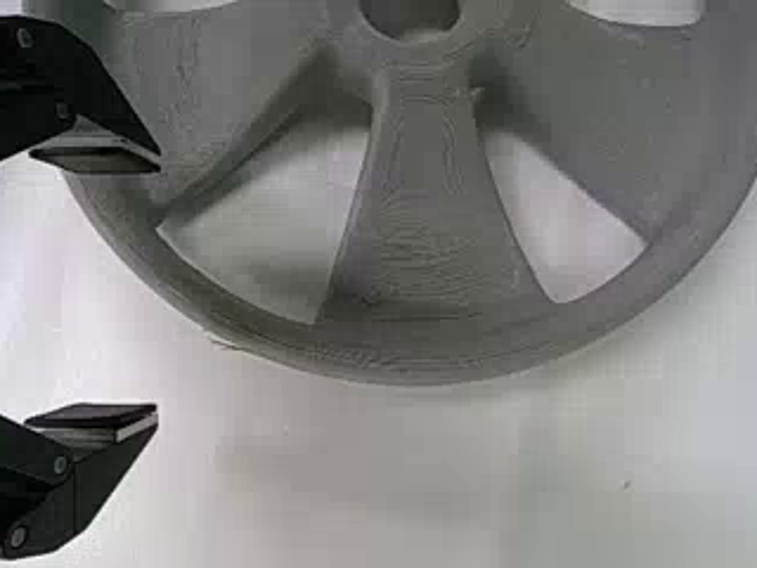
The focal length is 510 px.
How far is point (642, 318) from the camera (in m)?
0.224
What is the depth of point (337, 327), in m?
0.193
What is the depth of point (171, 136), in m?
0.208
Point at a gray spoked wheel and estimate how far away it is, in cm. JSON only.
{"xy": [649, 102], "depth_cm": 20.8}
